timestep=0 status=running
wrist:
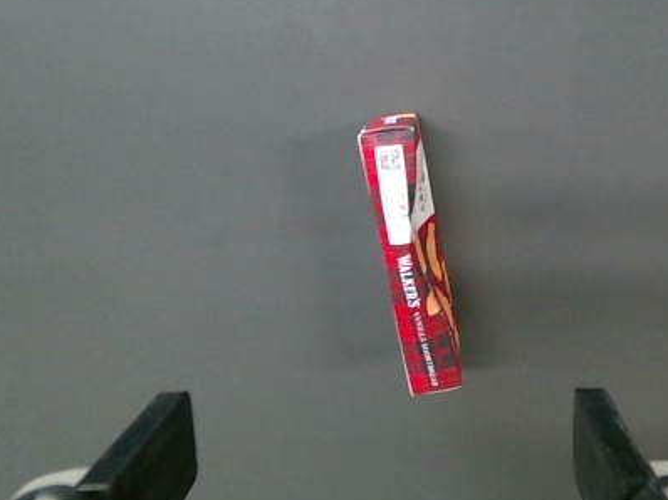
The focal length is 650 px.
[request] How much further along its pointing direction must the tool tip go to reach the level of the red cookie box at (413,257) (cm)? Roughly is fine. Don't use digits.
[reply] thirty-two centimetres
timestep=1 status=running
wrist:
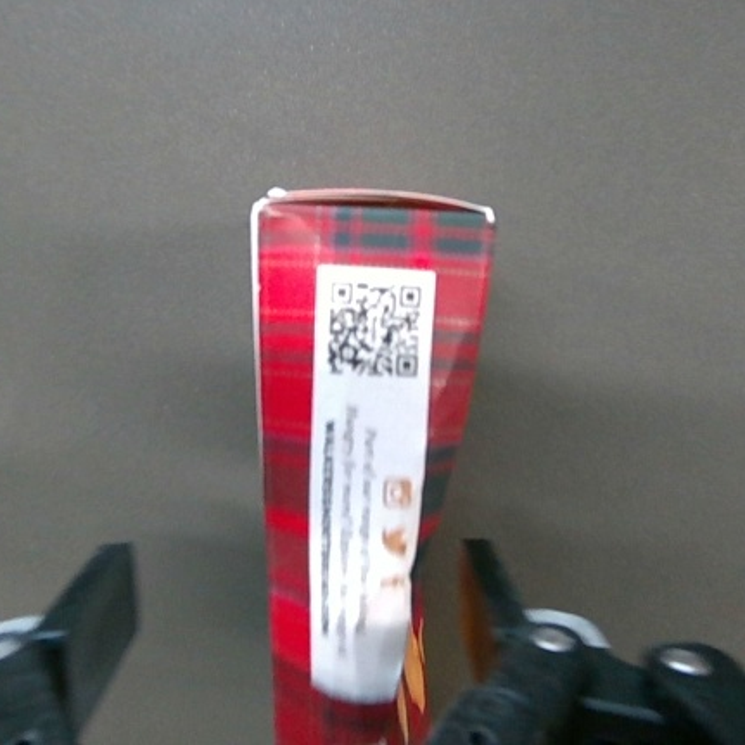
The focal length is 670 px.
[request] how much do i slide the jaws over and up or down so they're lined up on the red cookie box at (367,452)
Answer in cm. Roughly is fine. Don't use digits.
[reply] two centimetres right, four centimetres up
